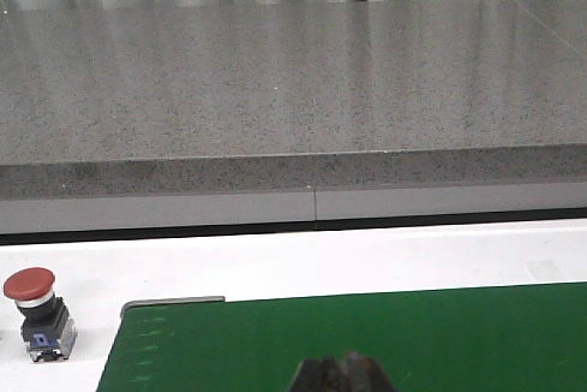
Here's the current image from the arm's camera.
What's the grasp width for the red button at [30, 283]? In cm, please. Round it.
4
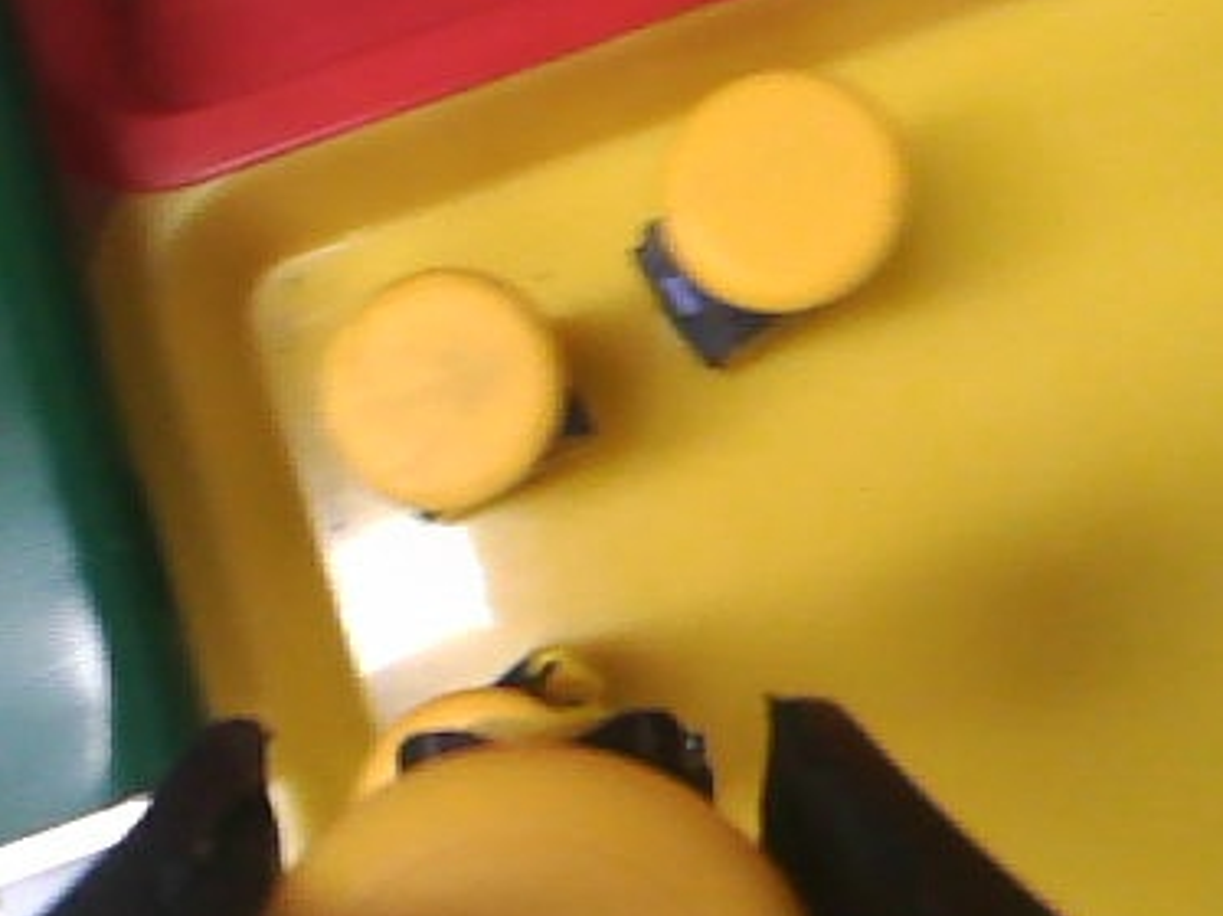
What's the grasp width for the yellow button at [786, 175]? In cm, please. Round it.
4
